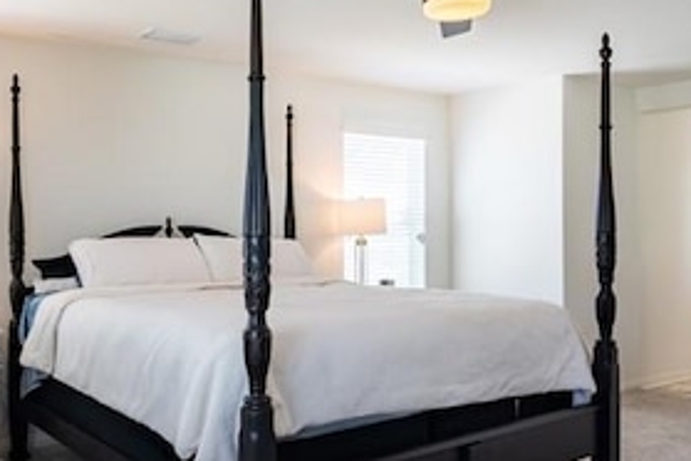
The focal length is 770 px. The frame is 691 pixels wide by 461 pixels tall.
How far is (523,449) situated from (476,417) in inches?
8.8

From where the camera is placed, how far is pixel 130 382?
2781mm

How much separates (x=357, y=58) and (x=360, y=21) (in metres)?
0.86

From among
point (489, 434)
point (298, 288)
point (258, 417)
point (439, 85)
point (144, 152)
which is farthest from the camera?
point (439, 85)

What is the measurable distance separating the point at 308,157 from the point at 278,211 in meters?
0.47

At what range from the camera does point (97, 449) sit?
10.3 ft

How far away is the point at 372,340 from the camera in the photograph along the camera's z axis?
2658 mm

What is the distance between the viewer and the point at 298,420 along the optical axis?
93.8 inches

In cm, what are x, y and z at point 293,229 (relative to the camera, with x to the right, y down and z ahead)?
(-37, 0, 526)

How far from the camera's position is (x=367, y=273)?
6011 millimetres

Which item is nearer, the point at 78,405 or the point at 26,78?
the point at 78,405

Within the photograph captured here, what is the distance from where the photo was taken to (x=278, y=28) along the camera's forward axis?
438 cm

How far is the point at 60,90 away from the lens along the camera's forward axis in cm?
450

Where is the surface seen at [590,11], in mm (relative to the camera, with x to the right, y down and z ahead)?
(1226, -1106, 4280)

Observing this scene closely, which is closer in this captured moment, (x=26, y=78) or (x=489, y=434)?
(x=489, y=434)

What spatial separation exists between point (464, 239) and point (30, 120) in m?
3.59

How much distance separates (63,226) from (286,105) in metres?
1.88

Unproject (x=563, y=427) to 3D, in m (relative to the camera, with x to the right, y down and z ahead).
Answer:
(0.88, 0.82, 3.26)

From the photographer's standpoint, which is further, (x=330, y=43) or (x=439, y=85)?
(x=439, y=85)

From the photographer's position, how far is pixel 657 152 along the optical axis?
6.76 metres

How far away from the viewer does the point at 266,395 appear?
7.34ft

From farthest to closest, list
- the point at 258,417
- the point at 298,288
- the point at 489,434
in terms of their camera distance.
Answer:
the point at 298,288, the point at 489,434, the point at 258,417

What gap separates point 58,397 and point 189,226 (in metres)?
1.60
